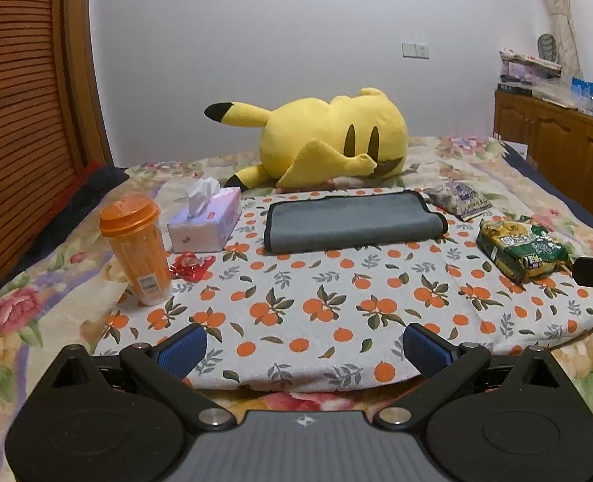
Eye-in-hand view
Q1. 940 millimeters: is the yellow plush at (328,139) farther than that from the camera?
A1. No

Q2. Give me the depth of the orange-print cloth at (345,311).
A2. 350 millimeters

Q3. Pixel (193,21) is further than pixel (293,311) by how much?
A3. 1016 millimeters

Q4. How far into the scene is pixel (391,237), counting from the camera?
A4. 472 millimeters

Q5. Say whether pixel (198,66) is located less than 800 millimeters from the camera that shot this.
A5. No

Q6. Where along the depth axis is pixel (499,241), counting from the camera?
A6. 386 millimeters

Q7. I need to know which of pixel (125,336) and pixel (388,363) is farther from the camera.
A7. Pixel (125,336)

